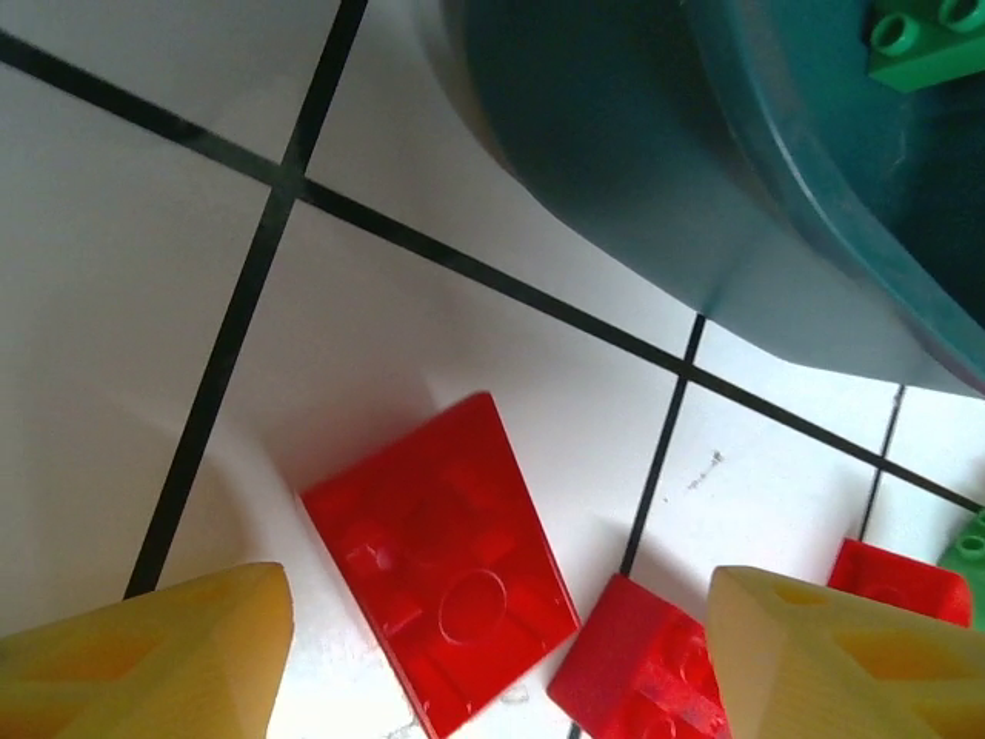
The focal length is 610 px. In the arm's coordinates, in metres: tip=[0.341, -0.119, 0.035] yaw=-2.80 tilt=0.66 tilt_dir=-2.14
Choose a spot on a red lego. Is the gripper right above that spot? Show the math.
Red lego: at (433, 535)
Spot straight below the gripper: (481, 582)
Offset right in the image ≈ -0.008 m
Offset up in the image ≈ 0.009 m
Image right, in the arm's axes = (cos(yaw), sin(yaw)) = (cos(-2.80), sin(-2.80)) = (-0.942, -0.335)
Image up, in the arm's axes = (-sin(yaw), cos(yaw)) = (0.335, -0.942)
Move = offset right × image right + offset up × image up = -0.008 × (-0.942, -0.335) + 0.009 × (0.335, -0.942) = (0.011, -0.006) m
Goal = tip + move = (0.341, -0.119) + (0.011, -0.006) = (0.352, -0.125) m
Length of the move = √(0.011² + (-0.006)²) = 0.013 m
Lined up (within 0.02 m)? 0.013 < 0.02, so yes
